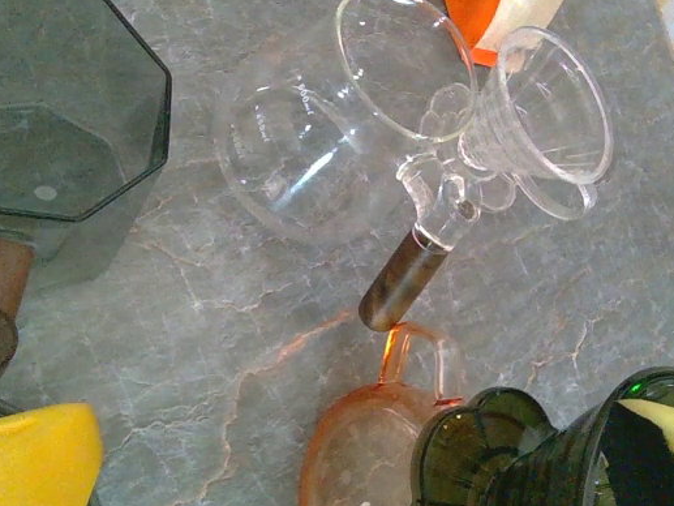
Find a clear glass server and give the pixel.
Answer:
(323,120)

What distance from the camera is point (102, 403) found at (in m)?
0.224

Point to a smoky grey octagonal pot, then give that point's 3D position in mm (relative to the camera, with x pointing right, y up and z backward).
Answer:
(43, 120), at (-85, 39, -148)

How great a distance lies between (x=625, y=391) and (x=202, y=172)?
215 mm

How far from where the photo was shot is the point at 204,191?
0.270 meters

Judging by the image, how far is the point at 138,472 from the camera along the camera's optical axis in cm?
22.5

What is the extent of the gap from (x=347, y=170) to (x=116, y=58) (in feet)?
0.582

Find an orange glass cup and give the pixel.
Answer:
(363, 459)

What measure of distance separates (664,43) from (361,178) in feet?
1.765

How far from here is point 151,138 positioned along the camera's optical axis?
0.536 ft

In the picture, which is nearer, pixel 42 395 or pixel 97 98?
pixel 97 98

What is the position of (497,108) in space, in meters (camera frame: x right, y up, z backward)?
(0.094, 0.085, -0.296)

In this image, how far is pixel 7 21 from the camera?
0.487 feet

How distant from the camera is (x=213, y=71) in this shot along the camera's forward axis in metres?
0.289

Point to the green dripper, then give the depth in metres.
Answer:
(519, 472), 0.168 metres

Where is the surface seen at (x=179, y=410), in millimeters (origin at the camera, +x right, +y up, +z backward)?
(-73, -72, -239)

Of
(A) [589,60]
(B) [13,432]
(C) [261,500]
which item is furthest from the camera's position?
(A) [589,60]

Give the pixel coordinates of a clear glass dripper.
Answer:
(545, 114)

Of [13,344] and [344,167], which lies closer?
[13,344]

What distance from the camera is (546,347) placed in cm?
37.7

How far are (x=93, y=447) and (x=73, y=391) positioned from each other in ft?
0.469

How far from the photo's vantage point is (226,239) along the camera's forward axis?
270 millimetres
